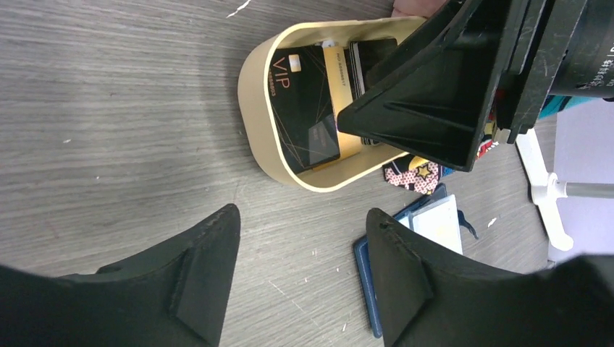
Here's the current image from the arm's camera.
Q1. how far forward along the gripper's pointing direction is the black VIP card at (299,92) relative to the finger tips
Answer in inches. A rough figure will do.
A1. ~4 in

